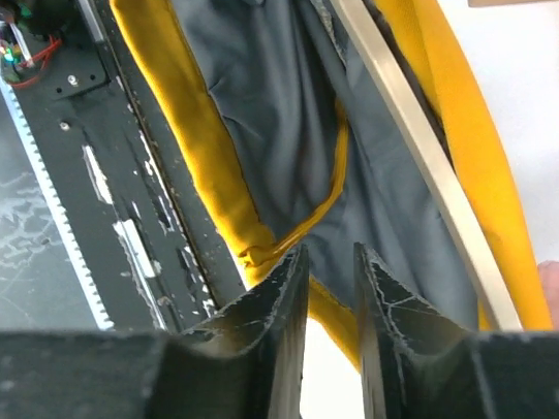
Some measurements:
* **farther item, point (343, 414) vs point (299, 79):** point (343, 414)
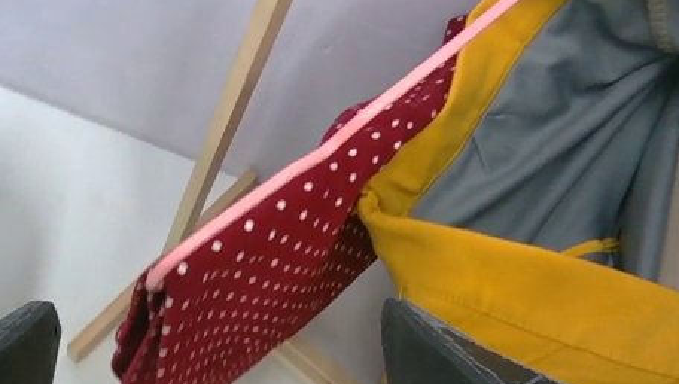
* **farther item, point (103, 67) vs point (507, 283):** point (103, 67)
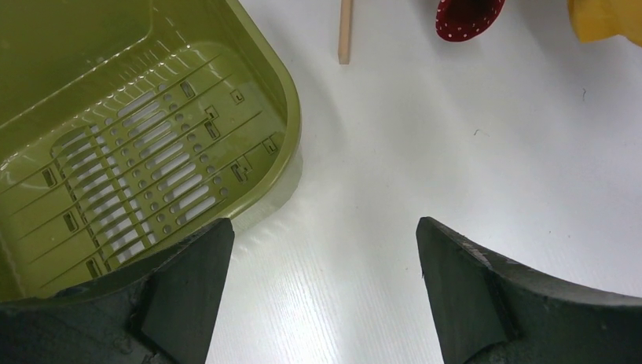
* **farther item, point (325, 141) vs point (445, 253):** point (325, 141)
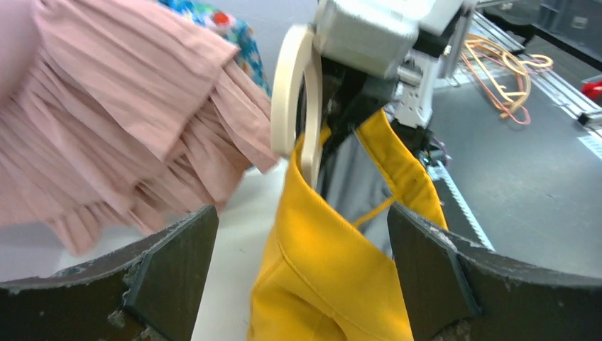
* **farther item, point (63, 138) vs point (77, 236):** point (77, 236)
